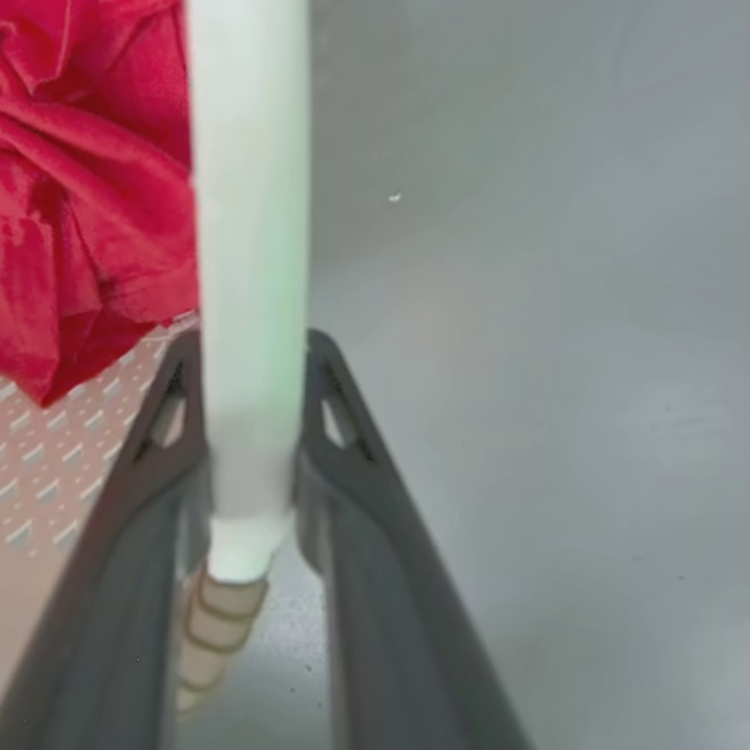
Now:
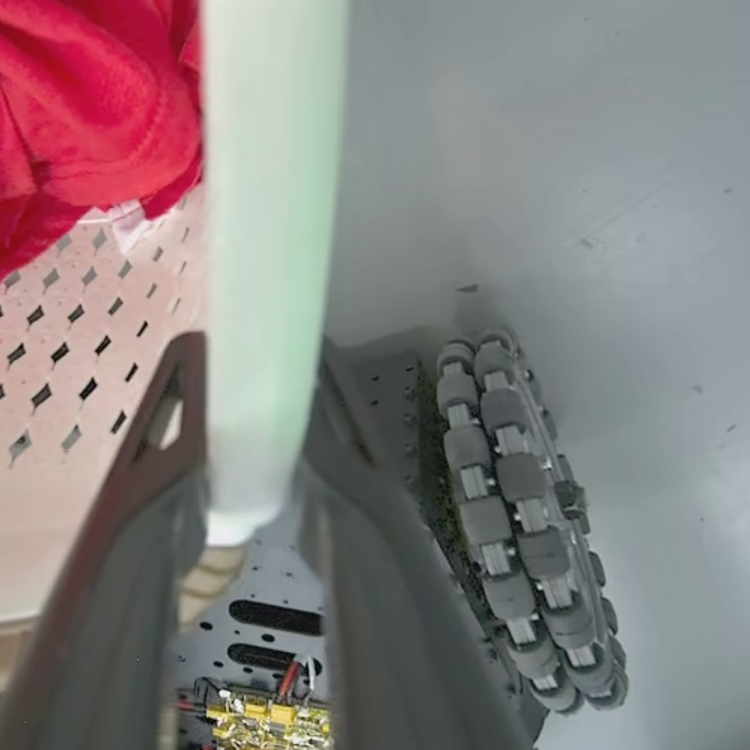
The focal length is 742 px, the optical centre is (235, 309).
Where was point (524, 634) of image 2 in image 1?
out of view
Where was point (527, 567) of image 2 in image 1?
out of view
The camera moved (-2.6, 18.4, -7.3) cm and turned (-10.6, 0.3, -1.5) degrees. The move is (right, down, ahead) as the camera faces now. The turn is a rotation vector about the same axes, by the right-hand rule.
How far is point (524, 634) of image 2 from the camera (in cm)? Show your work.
Same point in image 1: out of view, so can't triangulate
Depth by eye ≈ 37.6 cm
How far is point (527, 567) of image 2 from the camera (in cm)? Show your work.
Same point in image 1: out of view, so can't triangulate
Depth by eye ≈ 37.1 cm
